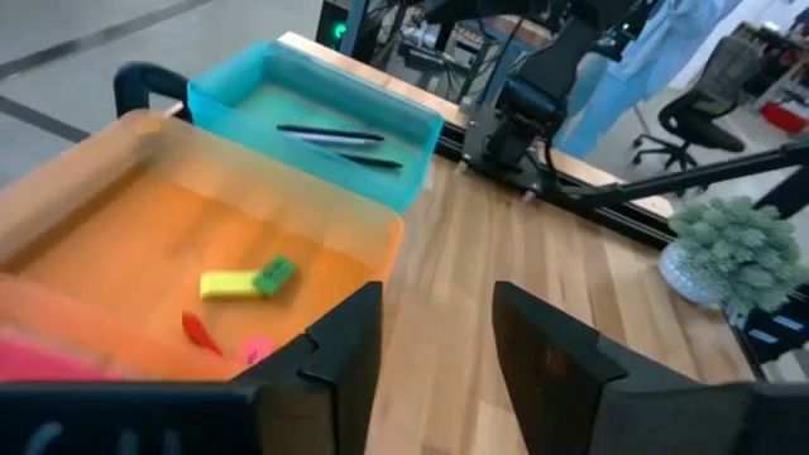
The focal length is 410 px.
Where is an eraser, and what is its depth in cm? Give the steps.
Position in the image: (220, 283)
Opposite edges: (200, 285), (251, 283)
Size in pixels = √((251 - 200)² + (285 - 283)²) = 51 px
Actual size ≈ 3.9 cm
Distance from the camera = focal length · actual size / size in pixels = 410 · 3.9 / 51 = 31.4 cm
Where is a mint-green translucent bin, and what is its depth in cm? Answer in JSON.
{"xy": [273, 87], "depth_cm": 55.1}
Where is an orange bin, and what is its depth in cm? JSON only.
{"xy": [158, 206], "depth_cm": 36.3}
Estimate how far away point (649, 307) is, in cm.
51.3
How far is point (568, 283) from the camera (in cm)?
49.3
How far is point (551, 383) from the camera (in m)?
0.074
